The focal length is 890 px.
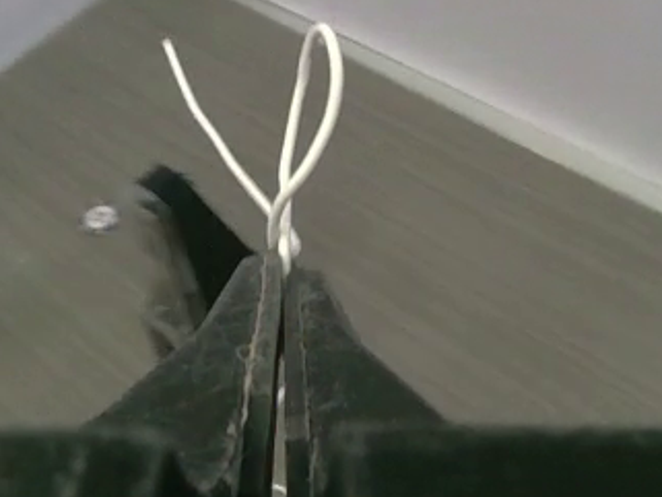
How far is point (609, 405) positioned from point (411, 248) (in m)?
0.20

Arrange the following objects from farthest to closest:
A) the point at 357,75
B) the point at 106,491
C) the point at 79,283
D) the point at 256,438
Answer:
the point at 357,75, the point at 79,283, the point at 256,438, the point at 106,491

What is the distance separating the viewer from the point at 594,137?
0.79 metres

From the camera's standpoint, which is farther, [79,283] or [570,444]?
[79,283]

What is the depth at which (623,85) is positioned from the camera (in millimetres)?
728

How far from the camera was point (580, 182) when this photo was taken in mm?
783

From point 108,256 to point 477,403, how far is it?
358mm

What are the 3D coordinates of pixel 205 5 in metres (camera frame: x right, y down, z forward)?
(-0.145, -0.280, 1.006)

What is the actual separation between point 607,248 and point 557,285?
5.4cm

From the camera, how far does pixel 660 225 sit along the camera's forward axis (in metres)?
0.74

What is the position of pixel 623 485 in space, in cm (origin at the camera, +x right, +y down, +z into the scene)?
(1.1, 0.9, 3.5)

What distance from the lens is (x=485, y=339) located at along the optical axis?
2.333ft

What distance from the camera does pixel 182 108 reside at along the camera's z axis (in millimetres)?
915

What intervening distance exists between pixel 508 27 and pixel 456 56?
83 mm

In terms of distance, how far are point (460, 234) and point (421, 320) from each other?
91 mm

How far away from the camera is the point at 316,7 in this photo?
0.95m

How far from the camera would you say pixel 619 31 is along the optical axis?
69.1cm

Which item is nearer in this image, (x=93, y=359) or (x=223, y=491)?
(x=223, y=491)

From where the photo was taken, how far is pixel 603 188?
77.6 cm

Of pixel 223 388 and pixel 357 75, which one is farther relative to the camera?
pixel 357 75

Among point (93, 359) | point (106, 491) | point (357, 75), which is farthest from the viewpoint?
point (357, 75)

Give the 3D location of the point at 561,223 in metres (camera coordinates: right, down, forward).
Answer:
(0.194, -0.022, 0.762)

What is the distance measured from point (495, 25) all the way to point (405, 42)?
0.424 ft
